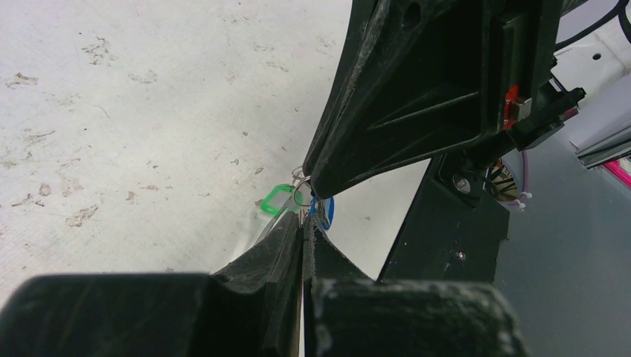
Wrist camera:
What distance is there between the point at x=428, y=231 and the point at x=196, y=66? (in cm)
Approx. 32.0 centimeters
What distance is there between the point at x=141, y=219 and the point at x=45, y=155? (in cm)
Approx. 8.7 centimeters
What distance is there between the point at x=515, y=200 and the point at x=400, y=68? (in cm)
Approx. 45.0 centimeters
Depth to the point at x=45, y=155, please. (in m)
Approx. 0.244 meters
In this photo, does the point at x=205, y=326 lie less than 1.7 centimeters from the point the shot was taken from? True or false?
False
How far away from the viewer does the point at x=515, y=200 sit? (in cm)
Approx. 47.6 centimeters
